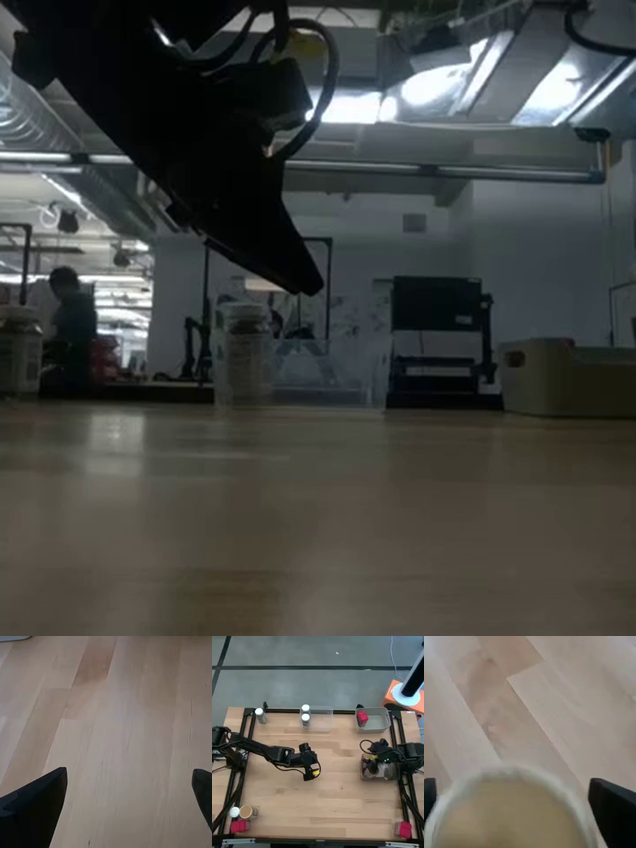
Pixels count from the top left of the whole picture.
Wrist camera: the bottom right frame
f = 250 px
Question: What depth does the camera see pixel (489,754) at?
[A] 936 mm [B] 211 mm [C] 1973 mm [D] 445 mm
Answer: B

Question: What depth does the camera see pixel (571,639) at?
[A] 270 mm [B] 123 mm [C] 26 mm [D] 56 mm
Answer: A

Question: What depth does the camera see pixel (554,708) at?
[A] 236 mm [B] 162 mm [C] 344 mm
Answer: A

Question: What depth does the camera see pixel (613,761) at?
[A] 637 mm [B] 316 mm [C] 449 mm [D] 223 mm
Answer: D

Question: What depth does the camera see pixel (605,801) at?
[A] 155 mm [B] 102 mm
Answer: B

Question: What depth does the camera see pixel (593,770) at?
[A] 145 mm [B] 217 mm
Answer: B

